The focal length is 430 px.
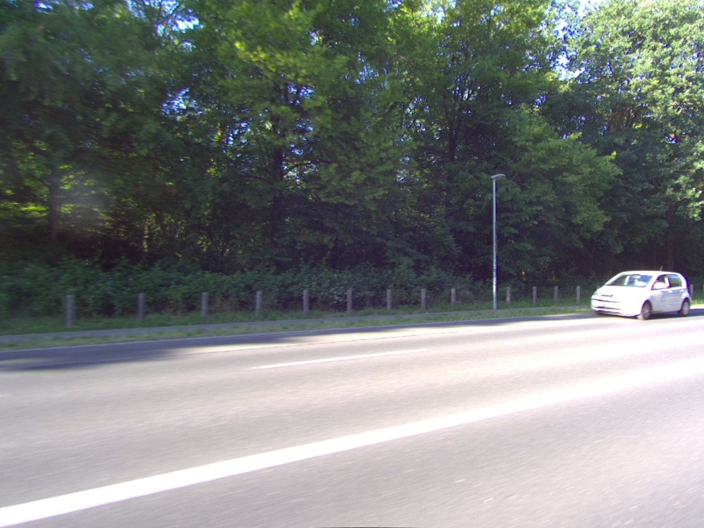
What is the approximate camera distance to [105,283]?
13234mm

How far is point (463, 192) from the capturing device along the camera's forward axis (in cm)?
2128

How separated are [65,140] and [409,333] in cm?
1079

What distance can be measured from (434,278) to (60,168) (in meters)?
13.8

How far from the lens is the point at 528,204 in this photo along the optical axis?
1956 cm

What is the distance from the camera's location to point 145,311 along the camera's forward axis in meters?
13.6

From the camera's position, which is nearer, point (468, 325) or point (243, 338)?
point (243, 338)

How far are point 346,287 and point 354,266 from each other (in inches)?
83.3

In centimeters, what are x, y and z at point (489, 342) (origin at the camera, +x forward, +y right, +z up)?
(828, 268, -146)

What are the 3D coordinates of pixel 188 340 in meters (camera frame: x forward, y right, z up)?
(8.33, -3.08, -1.39)

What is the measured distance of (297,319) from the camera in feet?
38.1

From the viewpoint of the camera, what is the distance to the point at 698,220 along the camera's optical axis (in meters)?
27.8

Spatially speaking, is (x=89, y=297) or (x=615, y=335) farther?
(x=89, y=297)

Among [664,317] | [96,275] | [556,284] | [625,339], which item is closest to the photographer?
[625,339]

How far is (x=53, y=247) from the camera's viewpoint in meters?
14.7

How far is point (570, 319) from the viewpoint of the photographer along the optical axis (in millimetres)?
11750

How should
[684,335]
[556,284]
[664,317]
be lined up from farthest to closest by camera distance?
[556,284] > [664,317] > [684,335]

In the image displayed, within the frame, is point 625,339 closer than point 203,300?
Yes

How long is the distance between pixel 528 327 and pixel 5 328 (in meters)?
12.8

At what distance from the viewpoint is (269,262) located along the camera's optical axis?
54.7 ft

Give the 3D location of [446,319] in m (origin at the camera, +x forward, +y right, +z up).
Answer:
(11.77, 2.61, -1.46)

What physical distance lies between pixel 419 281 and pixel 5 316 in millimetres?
13891

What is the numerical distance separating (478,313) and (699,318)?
6.28 m
